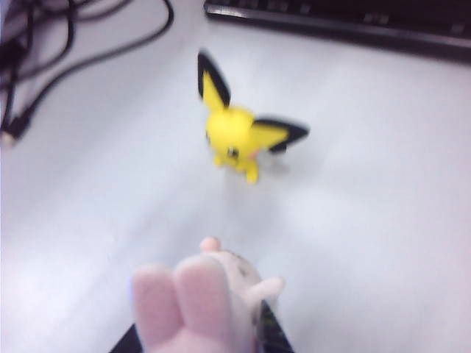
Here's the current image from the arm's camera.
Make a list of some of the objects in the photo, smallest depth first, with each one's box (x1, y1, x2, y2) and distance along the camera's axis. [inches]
yellow pichu figurine: [198, 51, 308, 183], 6.7 in
black keyboard: [204, 0, 471, 55], 8.4 in
black cable: [4, 0, 174, 139], 9.7 in
black cable: [77, 0, 133, 22], 11.8 in
black cable: [0, 0, 76, 92], 11.9 in

